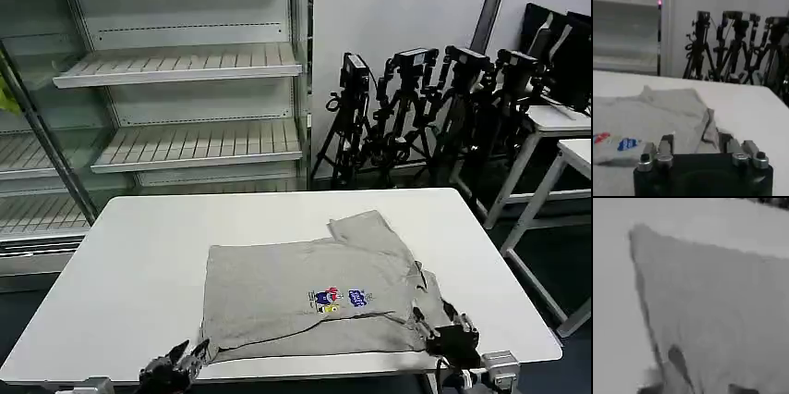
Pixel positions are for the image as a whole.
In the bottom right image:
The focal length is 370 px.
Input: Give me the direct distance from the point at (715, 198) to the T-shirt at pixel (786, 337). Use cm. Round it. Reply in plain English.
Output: Straight-line distance, the point at (715, 198) to the T-shirt at pixel (786, 337): 38 centimetres.
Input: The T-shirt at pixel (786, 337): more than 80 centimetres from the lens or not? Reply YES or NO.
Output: NO
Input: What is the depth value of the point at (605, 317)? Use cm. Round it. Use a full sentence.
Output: The point at (605, 317) lies at roughly 33 centimetres from the camera.
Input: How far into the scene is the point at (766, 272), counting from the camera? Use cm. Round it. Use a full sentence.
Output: In this image, the depth of the point at (766, 272) is roughly 49 centimetres.
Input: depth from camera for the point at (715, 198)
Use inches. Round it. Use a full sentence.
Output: The point at (715, 198) lies at roughly 27 inches from the camera.
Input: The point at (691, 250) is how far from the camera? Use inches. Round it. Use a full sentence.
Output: The point at (691, 250) lies at roughly 19 inches from the camera.
